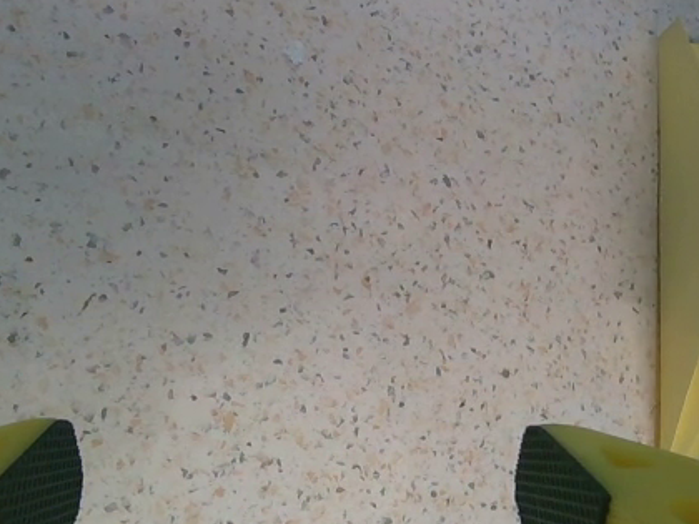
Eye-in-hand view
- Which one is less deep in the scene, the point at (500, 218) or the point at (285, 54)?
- the point at (285, 54)
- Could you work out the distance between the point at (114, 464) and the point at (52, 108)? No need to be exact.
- 0.10 metres
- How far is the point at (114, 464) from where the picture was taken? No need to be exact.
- 0.18 metres
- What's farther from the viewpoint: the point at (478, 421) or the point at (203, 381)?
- the point at (478, 421)
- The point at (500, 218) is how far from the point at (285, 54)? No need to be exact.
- 0.10 metres
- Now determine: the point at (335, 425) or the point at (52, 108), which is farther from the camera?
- the point at (335, 425)
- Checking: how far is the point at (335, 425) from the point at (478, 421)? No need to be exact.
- 0.06 metres
